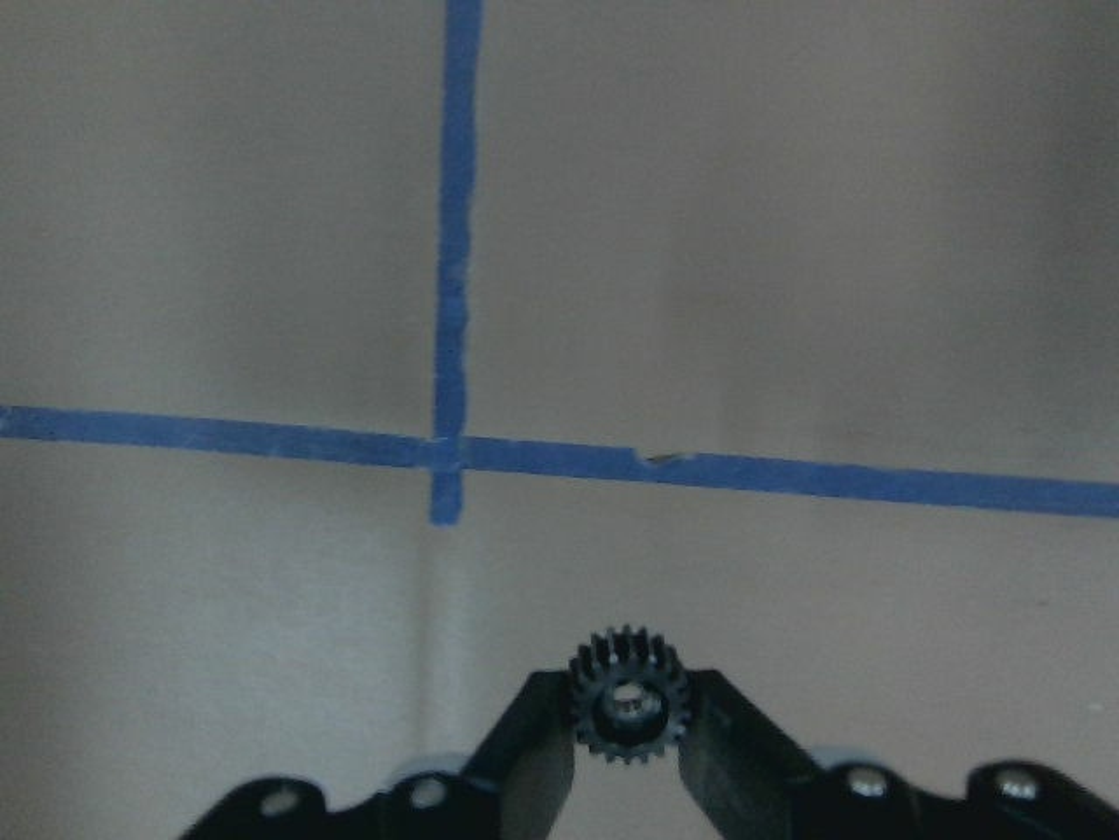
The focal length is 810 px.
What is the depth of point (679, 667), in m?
0.147
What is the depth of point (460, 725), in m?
0.253
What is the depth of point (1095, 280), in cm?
22.0
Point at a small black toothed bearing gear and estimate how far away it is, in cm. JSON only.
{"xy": [632, 713], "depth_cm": 14.6}
